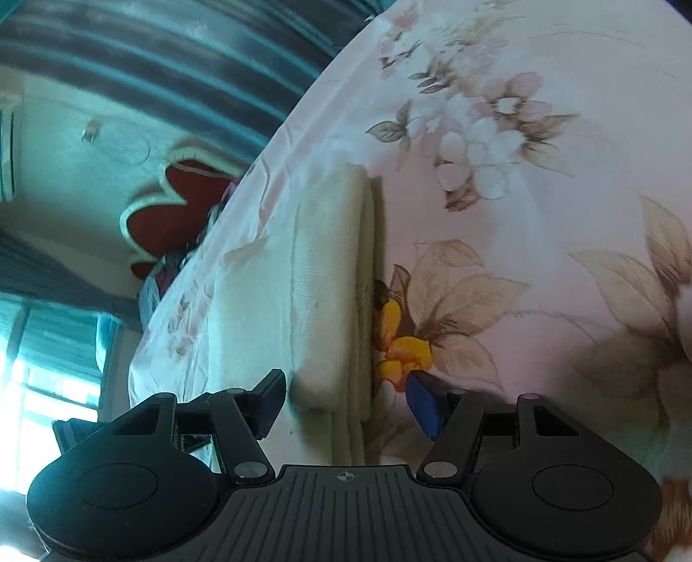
Q1. distance between the spot at (x=91, y=355) and the point at (x=172, y=207) in meters? Leave out the unit.
A1. 2.448

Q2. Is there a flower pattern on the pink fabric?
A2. Yes, the pink fabric is printed with flowers and leaves.

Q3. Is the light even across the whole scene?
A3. No, the window at the left is very bright while much of the rest of the scene is dimmer.

Q4. Check which of the spot at (x=235, y=89) and the spot at (x=91, y=355) is farther from the camera.
A4. spot at (x=91, y=355)

Q5. Pick the farther one: the bedsheet at (x=540, y=215) or the point at (x=172, y=207).
A5. point at (x=172, y=207)

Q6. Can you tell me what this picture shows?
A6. A black gripper is held close to a folded, pale cloth item lying on a pink floral fabric, with a room and a bright window in the tilted background.

